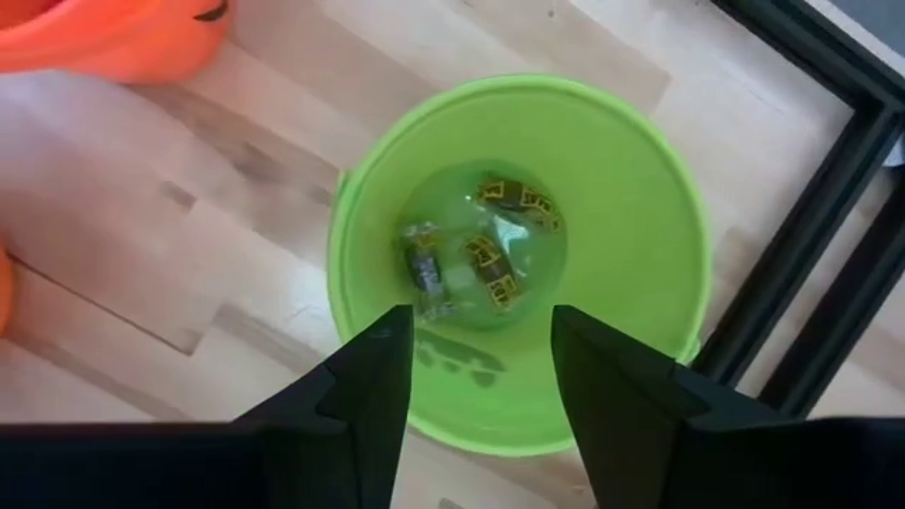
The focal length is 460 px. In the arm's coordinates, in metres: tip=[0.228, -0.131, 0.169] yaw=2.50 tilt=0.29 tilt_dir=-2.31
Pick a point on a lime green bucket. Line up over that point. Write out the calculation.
Lime green bucket: at (539, 122)
Spot straight below the gripper: (460, 265)
Error right in the picture: about 0.029 m
Error up in the picture: about 0.068 m
Picture right, in the arm's axes = (cos(yaw), sin(yaw)) = (cos(2.50), sin(2.50)) = (-0.801, 0.598)
Picture up, in the arm's axes = (-sin(yaw), cos(yaw)) = (-0.598, -0.801)
Move = error right * picture right + error up * picture up = 0.029 * (-0.801, 0.598) + 0.068 * (-0.598, -0.801) = (-0.064, -0.037) m
Target = tip + move = (0.228, -0.131) + (-0.064, -0.037) = (0.164, -0.168) m
Length of the move = sqrt((-0.064)^2 + (-0.037)^2) = 0.074 m
Lined up already (within 0.02 m)? 0.074 >= 0.02, so no
